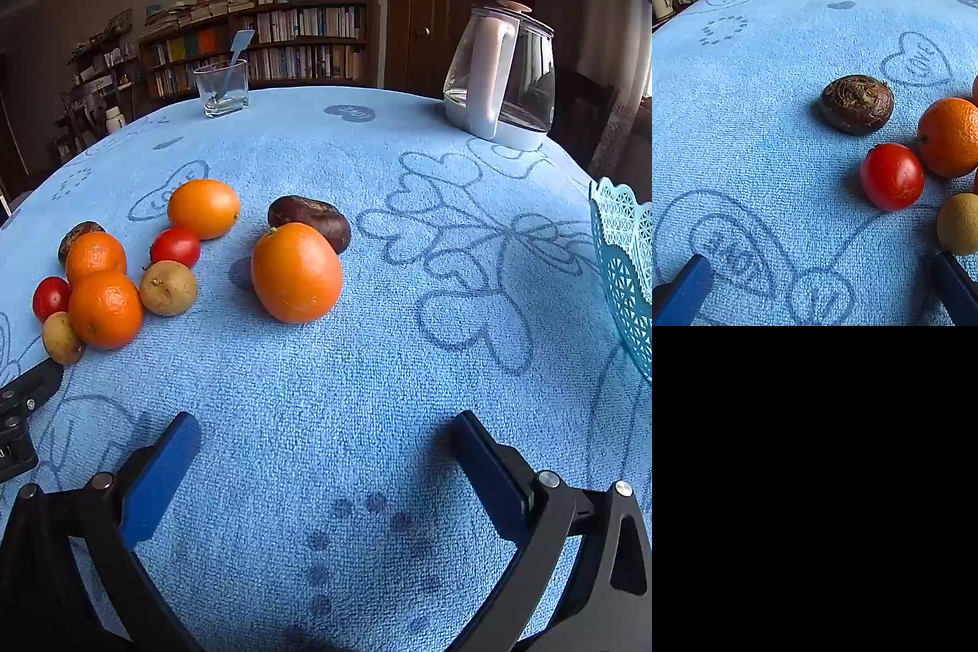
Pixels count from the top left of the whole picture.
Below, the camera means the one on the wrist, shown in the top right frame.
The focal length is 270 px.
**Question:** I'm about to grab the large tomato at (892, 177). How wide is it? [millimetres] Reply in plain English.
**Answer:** For the large tomato at (892, 177), the width is 28 millimetres.

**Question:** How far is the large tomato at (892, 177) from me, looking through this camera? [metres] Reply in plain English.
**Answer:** The distance from the camera to the large tomato at (892, 177) is 0.109 metres.

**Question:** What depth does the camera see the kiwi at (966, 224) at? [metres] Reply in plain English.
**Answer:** From where the picture was taken, the kiwi at (966, 224) is about 0.095 metres away.

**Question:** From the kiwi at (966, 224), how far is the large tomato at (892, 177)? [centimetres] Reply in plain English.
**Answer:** The vector from the kiwi at (966, 224) to the large tomato at (892, 177) has a length of 3.6 centimetres.

